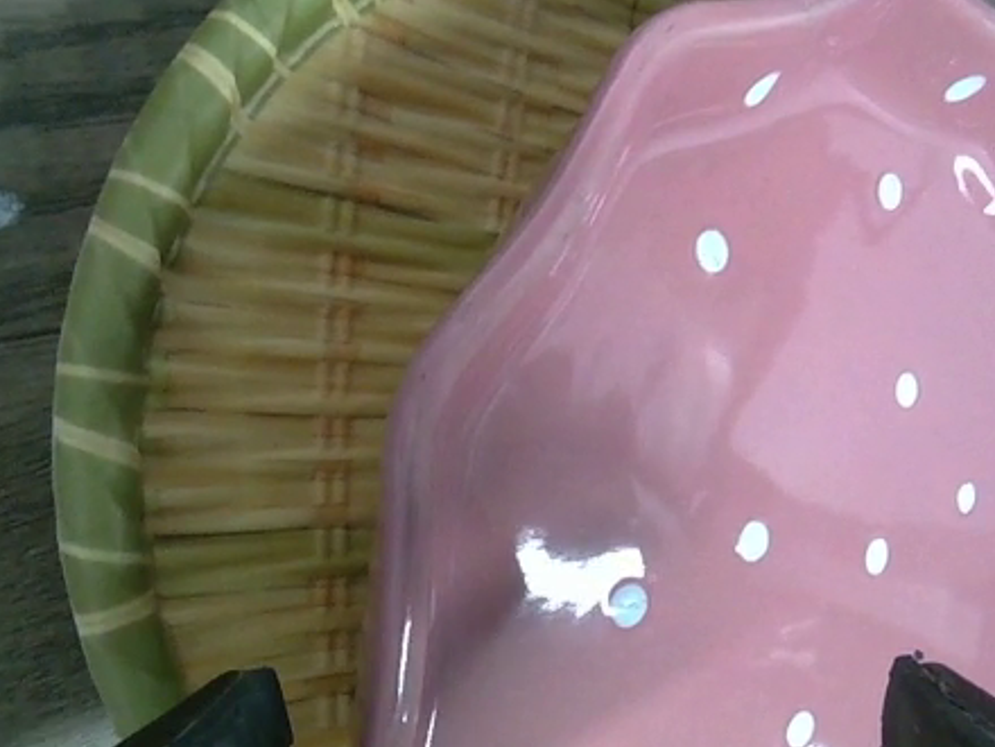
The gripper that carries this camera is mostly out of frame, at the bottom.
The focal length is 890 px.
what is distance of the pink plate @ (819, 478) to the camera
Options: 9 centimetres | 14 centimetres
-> 14 centimetres
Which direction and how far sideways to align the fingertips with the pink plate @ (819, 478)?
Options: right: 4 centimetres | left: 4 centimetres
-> right: 4 centimetres
